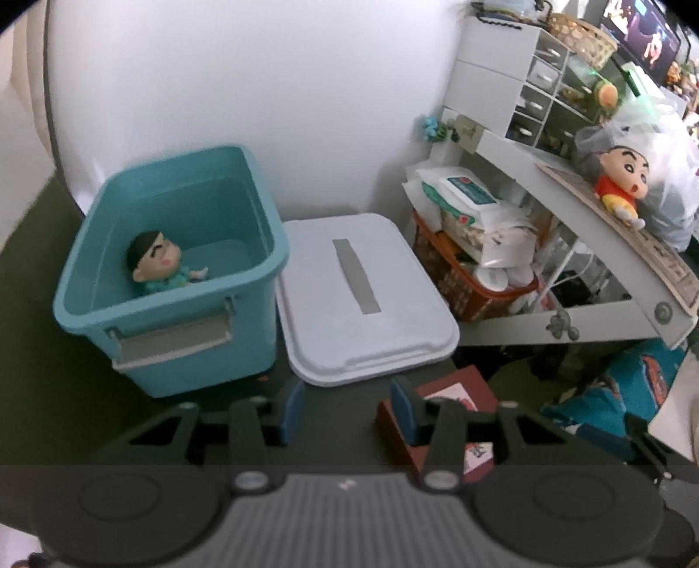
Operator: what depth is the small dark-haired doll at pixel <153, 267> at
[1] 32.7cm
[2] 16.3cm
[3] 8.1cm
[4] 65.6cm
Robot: 1
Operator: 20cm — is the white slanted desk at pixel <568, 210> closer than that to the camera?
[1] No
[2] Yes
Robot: 1
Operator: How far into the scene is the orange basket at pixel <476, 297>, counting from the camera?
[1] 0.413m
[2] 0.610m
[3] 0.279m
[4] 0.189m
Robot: 1
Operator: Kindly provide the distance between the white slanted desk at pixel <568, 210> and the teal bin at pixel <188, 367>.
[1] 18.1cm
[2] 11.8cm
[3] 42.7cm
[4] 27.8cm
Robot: 3
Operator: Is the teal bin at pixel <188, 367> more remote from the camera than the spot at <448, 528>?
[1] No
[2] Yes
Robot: 2
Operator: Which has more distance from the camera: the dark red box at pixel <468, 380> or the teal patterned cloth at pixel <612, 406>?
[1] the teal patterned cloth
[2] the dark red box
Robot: 1
